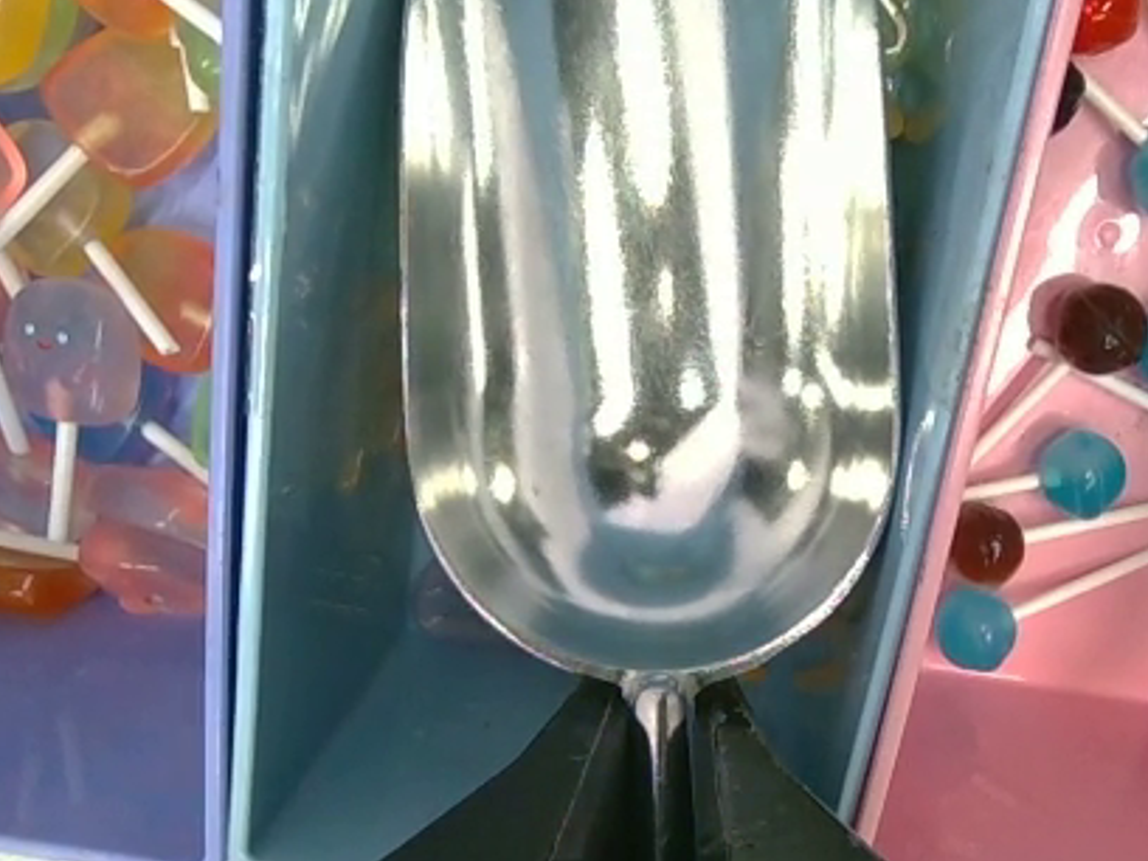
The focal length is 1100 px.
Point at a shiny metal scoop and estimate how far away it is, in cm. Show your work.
Pixel: (648, 305)
Opposite edges: (406, 270), (890, 270)
Size in pixels = 890 - 406 = 484 px
Actual size ≈ 5.6 cm
Distance from the camera = focal length * actual size / size in pixels = 1100 * 5.6 / 484 = 12.7 cm
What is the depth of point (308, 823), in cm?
13.8
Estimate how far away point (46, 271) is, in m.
0.164
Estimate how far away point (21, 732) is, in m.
0.141
